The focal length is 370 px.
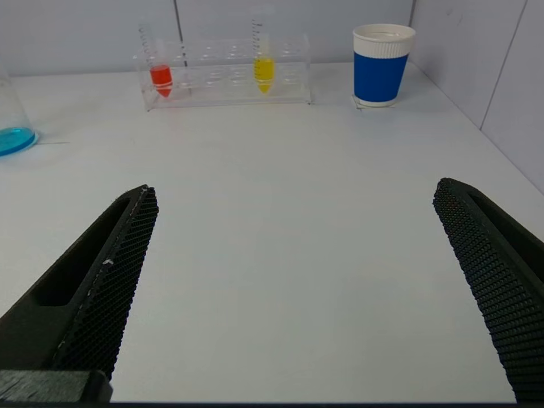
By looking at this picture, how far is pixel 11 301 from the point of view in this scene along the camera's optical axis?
26.5 centimetres

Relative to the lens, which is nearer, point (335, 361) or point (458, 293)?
point (335, 361)

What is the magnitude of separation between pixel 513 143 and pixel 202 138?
344mm

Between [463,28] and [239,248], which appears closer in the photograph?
[239,248]

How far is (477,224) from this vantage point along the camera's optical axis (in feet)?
0.32

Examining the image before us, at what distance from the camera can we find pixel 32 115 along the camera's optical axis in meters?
0.53

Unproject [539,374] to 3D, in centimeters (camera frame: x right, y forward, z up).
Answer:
(5.4, 7.4, -3.5)

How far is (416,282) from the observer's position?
0.27 metres

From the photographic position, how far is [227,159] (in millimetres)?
412

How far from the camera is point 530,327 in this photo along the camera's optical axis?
7.7cm

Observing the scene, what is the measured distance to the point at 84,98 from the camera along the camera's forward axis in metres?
0.57

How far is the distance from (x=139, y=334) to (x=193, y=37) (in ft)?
1.82

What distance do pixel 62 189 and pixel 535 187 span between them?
0.47 m

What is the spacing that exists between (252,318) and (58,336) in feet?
0.63

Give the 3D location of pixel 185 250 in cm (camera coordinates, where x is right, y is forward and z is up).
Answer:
(-7.2, 30.2, -3.8)

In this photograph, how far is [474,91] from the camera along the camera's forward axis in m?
0.46

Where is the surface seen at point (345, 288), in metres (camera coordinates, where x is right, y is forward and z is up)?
(0.053, 0.266, -0.061)

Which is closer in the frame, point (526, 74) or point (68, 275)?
point (68, 275)

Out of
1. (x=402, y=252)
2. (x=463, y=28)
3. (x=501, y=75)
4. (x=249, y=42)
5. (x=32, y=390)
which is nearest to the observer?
(x=32, y=390)

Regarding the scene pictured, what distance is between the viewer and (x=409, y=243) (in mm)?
300

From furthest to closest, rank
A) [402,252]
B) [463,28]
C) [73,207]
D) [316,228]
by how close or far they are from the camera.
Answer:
[463,28] > [73,207] > [316,228] > [402,252]

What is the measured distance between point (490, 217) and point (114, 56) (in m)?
0.71

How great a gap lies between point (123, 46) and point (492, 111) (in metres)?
0.59
